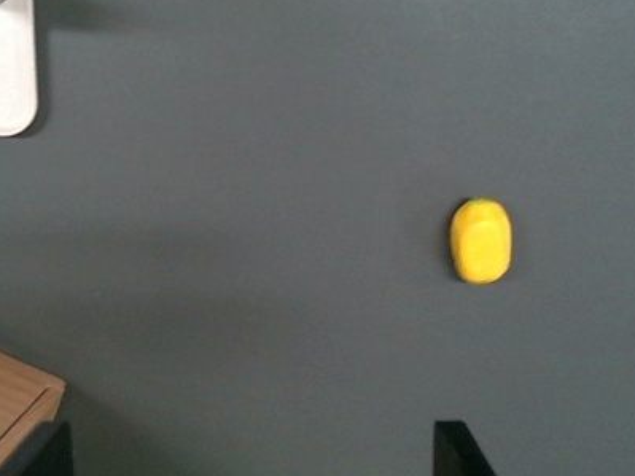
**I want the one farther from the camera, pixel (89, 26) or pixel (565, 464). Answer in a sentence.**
The more distant is pixel (565, 464).

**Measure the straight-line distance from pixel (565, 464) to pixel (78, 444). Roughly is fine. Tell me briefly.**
roughly 53 cm

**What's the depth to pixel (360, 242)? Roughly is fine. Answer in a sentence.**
It's about 60 cm away.

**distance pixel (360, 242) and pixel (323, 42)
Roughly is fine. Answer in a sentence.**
They're about 19 cm apart.

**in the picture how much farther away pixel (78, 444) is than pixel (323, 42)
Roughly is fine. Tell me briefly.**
by 13 cm

